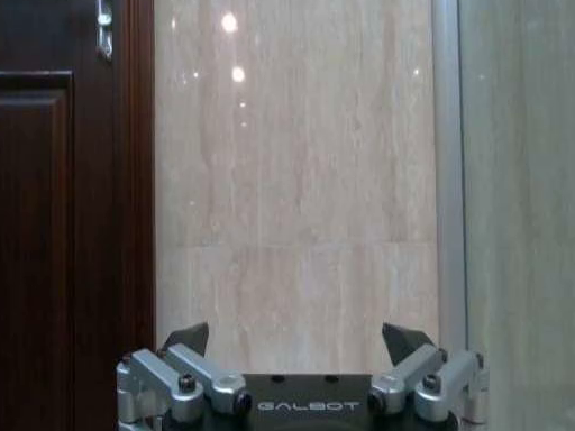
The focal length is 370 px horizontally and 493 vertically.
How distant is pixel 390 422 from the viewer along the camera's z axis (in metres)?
0.13

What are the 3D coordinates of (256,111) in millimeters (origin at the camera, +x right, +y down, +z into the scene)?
(-54, -139, 646)

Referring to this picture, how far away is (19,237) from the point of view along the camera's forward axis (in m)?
0.70

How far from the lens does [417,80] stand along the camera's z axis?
0.68 meters

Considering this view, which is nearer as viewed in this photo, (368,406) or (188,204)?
(368,406)

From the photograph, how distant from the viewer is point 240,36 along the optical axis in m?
0.65

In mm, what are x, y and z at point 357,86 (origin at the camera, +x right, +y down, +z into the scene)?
(128, -176, 665)

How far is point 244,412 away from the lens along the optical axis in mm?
129

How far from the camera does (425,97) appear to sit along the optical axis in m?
0.68

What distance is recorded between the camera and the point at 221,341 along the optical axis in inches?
24.67

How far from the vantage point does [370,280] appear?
2.140 feet

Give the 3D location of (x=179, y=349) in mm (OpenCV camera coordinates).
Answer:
(-47, 44, 158)

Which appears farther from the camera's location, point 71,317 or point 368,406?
point 71,317

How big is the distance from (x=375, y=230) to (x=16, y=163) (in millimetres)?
701

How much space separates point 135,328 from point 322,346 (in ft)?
1.04

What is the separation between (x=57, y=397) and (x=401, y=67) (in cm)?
81.0

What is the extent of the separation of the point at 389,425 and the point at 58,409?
2.564ft

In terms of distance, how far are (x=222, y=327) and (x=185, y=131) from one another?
263 mm

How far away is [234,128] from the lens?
641 millimetres

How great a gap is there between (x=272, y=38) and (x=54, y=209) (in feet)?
1.62

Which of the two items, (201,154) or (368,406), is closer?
(368,406)
